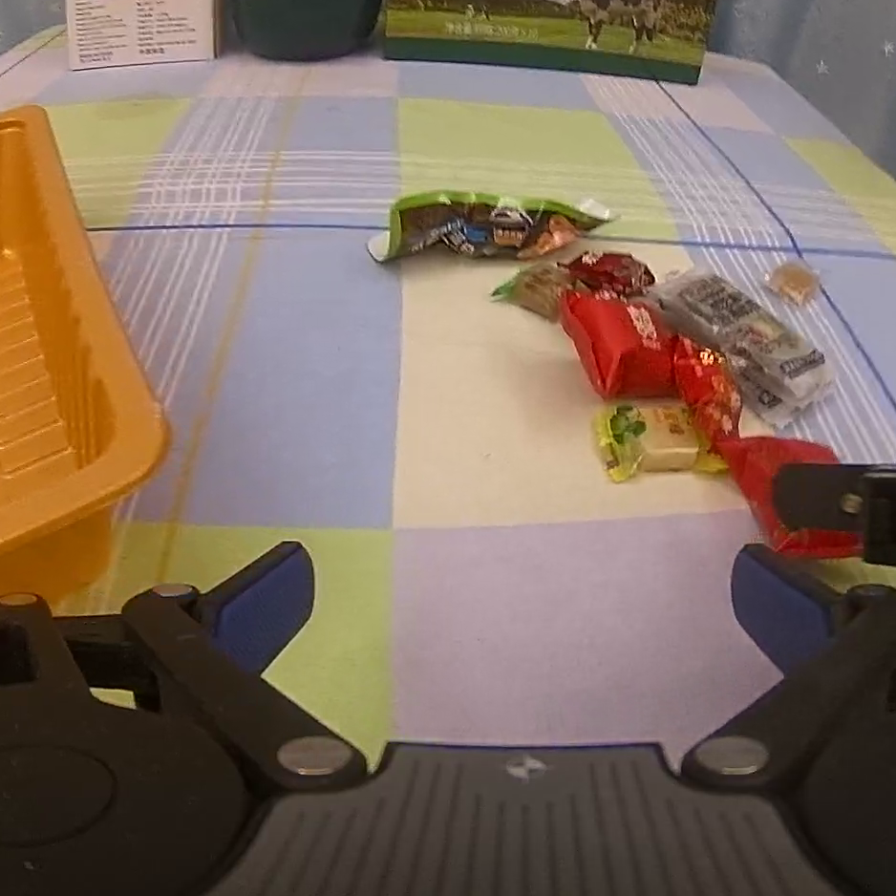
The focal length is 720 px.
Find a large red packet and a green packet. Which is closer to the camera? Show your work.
Large red packet: pixel (757, 460), depth ≈ 23.8 cm
Green packet: pixel (476, 224), depth ≈ 31.6 cm
Depths: 23.8 < 31.6
Closer to the camera: large red packet
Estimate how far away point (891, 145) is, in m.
0.90
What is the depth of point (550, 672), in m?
0.19
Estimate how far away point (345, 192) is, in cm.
36.1
